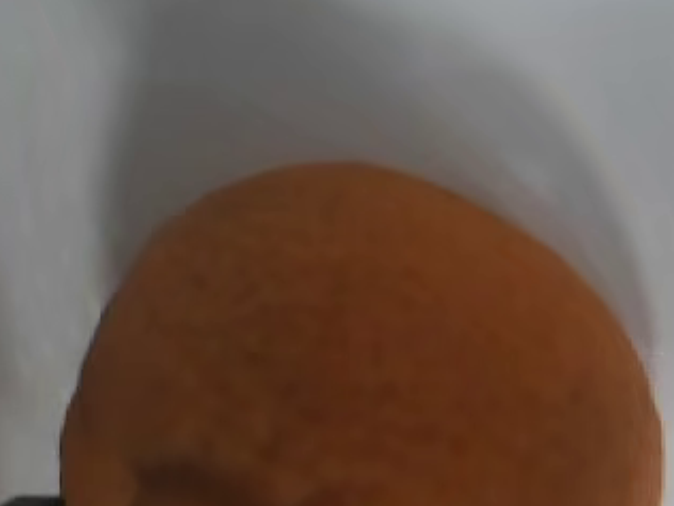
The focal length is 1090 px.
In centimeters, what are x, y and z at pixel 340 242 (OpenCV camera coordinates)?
(0.1, -0.1, 14.0)

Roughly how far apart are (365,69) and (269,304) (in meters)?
0.040

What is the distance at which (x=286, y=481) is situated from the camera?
124mm

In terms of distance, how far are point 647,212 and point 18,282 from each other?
0.102m

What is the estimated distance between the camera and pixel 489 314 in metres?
0.136

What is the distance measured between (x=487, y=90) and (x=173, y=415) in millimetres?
61

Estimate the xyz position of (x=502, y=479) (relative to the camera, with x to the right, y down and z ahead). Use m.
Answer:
(0.020, 0.027, 0.128)

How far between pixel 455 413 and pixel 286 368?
0.021 meters

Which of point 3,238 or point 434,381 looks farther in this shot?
point 3,238

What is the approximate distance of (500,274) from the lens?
0.141 meters

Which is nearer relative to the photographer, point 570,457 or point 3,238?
point 570,457

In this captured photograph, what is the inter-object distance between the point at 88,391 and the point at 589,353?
0.066 m

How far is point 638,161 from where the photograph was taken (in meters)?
0.147

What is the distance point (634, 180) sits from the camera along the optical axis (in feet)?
0.486

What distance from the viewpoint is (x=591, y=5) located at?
14.3 centimetres

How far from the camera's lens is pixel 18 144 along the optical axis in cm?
17.5

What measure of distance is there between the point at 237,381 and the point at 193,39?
56 mm

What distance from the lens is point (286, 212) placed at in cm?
14.4

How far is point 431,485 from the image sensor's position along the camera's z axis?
0.125m

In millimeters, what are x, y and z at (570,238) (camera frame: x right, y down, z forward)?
(34, -2, 154)
